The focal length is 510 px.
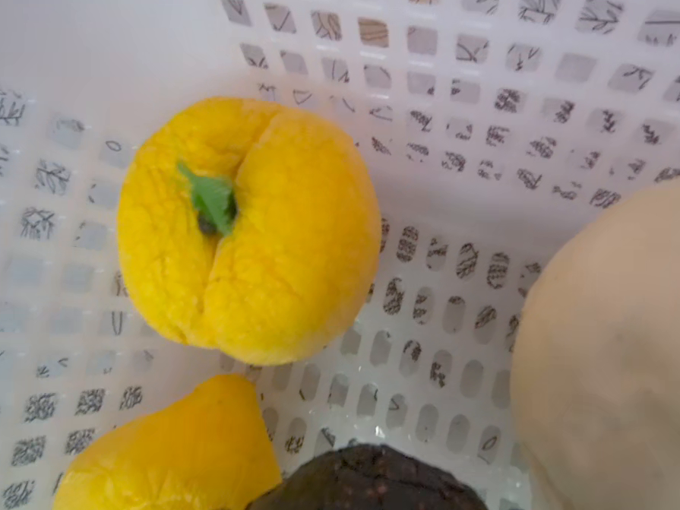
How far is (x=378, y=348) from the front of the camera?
0.162 metres

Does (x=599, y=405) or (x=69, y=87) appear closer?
(x=599, y=405)

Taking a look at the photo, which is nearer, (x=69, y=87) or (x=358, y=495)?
(x=358, y=495)

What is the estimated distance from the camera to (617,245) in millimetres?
97

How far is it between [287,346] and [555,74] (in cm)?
7.9

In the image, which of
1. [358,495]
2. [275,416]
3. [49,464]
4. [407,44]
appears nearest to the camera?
[358,495]

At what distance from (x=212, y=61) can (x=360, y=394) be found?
100mm

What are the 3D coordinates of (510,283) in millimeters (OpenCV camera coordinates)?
(53, 8, 155)

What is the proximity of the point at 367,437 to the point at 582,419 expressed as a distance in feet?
0.250

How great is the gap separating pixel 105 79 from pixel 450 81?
0.264ft

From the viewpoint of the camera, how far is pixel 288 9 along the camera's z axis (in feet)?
0.362

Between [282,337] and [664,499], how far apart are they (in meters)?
0.080

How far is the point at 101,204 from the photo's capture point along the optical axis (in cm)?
13.5

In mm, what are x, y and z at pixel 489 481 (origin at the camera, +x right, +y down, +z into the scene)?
(45, 64, 151)

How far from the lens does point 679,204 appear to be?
0.308ft

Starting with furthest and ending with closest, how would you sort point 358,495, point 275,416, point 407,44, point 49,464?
1. point 275,416
2. point 49,464
3. point 407,44
4. point 358,495

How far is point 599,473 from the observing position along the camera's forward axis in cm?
9.8

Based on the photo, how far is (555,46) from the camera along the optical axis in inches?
3.76

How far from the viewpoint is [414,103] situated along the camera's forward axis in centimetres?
12.6

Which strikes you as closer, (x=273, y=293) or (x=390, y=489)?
(x=390, y=489)

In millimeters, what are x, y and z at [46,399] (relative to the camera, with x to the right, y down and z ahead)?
(-73, 34, 134)

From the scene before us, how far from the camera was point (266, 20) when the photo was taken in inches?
4.57
